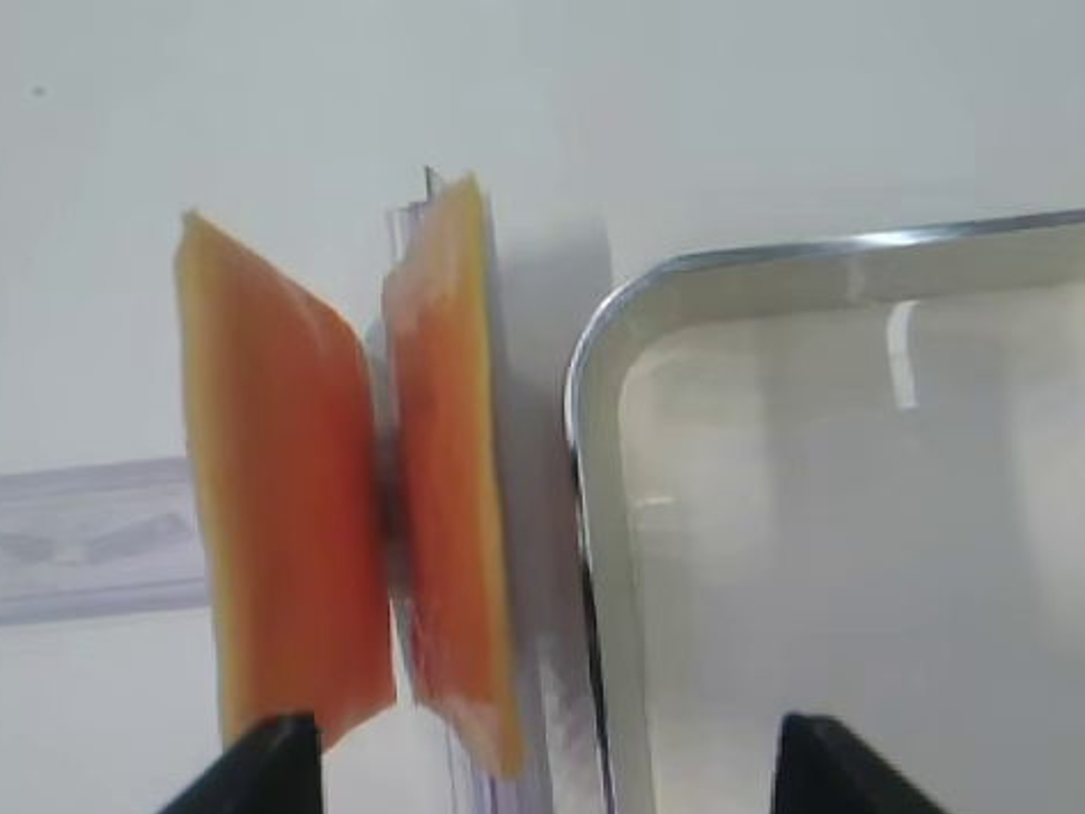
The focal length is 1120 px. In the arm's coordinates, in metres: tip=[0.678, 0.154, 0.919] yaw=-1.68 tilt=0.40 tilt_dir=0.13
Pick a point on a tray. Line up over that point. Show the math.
Tray: at (604, 691)
Where the gripper would land: (595, 636)
Offset right in the picture ~ 0.001 m
Offset up in the picture ~ -0.013 m
Picture right, in the arm's axes = (cos(yaw), sin(yaw)) = (cos(-1.68), sin(-1.68)) = (-0.109, -0.994)
Picture up, in the arm's axes = (-sin(yaw), cos(yaw)) = (0.994, -0.109)
Move = offset right * picture right + offset up * picture up = 0.001 * (-0.109, -0.994) + (-0.013) * (0.994, -0.109) = (-0.013, 0.000) m
Goal = tip + move = (0.678, 0.154) + (-0.013, 0.000) = (0.665, 0.154) m
Length of the move = sqrt((-0.013)**2 + 0.000**2) = 0.013 m
Lined up already (within 0.02 m)? 0.013 < 0.02, so yes
